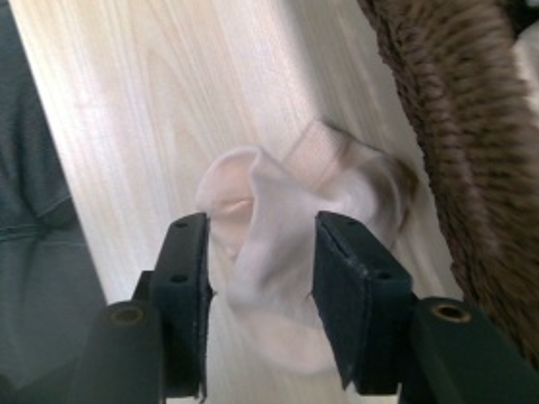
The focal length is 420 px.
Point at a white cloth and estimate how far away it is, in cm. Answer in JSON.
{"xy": [263, 198], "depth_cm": 17.4}
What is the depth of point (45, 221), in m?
0.388
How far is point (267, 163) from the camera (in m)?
0.187
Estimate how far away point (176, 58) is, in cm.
21.1
